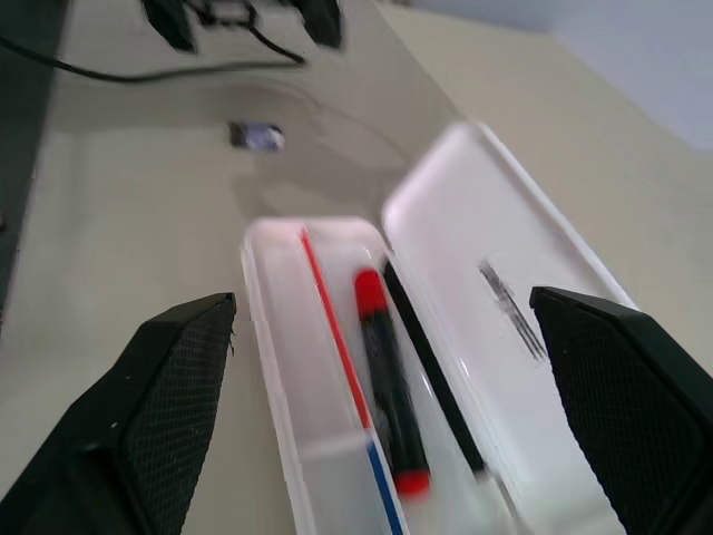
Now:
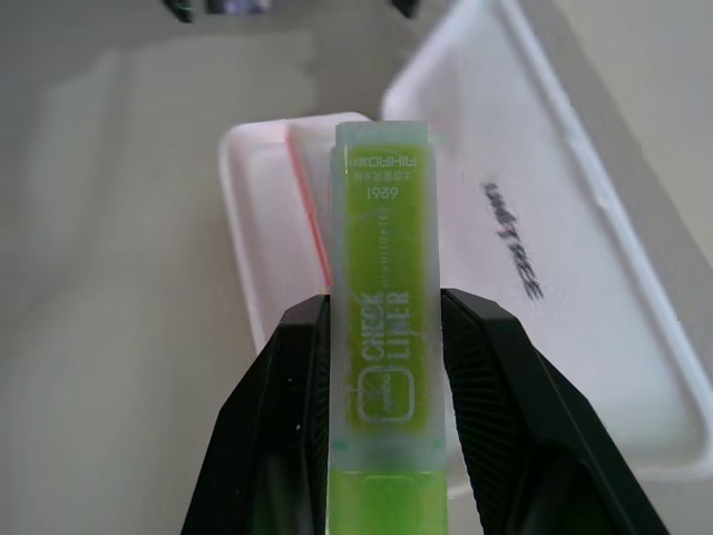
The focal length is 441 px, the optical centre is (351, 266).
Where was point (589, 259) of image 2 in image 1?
hidden
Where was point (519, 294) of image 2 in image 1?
[522, 355]
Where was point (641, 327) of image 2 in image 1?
hidden
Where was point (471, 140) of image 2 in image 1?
[463, 232]
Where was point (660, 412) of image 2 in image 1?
hidden
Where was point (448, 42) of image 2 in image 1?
[436, 164]
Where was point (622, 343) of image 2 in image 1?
hidden
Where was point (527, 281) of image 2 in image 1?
[528, 340]
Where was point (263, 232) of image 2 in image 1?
[280, 311]
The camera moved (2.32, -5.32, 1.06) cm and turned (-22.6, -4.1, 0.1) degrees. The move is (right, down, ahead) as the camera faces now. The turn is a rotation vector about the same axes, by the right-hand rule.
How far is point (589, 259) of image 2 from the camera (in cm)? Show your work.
In image 1: hidden, so can't triangulate
Estimated depth ≈ 16.7 cm
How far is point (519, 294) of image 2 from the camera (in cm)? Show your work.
In image 1: (522, 355)
Lens distortion: small
Without the rotation = (522, 355) rotated by (22.6, 4.1, -0.1) degrees = (560, 178)
Parallax in y = 178 − 294 = -116 px
Pixels from centre = 178 − 266 = -88 px
Depth = (focal length × move down − pixels from centre × move ahead) ÷ parallax = (441 × (-5.32) − (-88) × 1.06) ÷ (-116) = (-2346.12 − (-93.28)) ÷ (-116) = -2252.84 ÷ (-116) = 19.4 cm
